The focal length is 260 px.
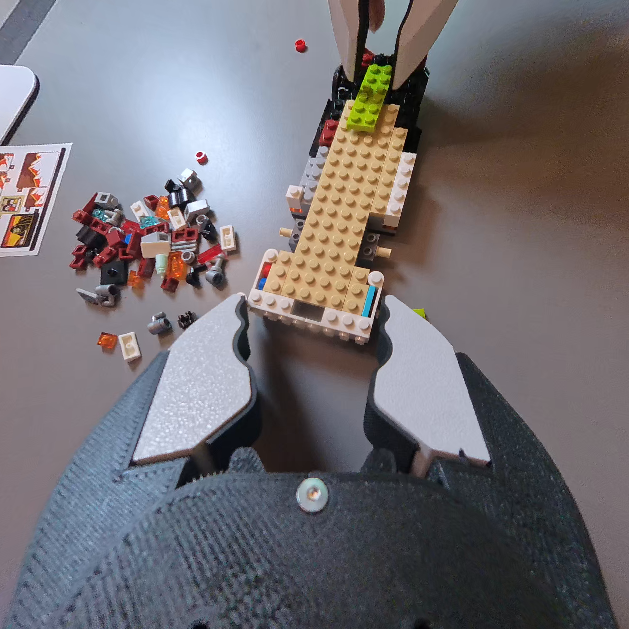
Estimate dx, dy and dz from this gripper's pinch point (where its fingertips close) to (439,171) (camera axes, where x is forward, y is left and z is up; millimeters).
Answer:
(18, -78, 79)

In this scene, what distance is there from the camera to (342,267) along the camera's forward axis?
0.433ft

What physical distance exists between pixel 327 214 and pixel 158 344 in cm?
12.4

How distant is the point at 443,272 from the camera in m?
0.146

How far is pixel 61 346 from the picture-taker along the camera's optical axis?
0.541ft

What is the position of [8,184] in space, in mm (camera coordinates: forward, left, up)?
(205, 238, 101)

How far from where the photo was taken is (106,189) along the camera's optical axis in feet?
0.635

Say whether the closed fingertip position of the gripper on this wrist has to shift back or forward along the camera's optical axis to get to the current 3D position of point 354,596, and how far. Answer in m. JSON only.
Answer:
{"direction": "back", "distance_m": 0.105}

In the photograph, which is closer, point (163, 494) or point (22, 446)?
point (163, 494)

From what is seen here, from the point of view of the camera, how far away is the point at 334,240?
0.136m

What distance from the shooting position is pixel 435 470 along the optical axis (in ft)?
0.198

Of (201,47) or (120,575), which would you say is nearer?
(120,575)

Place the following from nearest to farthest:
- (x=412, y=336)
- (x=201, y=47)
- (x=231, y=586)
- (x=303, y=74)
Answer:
(x=231, y=586)
(x=412, y=336)
(x=303, y=74)
(x=201, y=47)

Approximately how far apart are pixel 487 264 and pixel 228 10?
0.984 ft

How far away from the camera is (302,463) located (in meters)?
0.131

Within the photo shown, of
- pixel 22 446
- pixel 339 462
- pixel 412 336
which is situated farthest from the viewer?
pixel 22 446

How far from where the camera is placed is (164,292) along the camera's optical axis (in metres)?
0.166

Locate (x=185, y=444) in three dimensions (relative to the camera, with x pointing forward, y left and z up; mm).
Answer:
(62, 30, -30)

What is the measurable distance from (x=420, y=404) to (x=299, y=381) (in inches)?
3.11

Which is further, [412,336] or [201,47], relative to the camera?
[201,47]

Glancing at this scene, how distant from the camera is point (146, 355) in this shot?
15.6 centimetres

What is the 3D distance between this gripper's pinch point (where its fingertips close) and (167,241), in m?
0.102

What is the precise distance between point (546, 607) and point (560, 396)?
4.66 inches

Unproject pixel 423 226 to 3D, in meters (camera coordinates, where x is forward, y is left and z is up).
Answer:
(0.154, -0.064, 0.051)

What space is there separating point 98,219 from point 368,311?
0.631 ft

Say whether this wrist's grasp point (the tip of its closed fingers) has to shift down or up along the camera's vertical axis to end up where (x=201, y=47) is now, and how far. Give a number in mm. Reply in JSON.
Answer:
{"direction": "up", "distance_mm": 213}

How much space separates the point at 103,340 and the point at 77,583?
148 millimetres
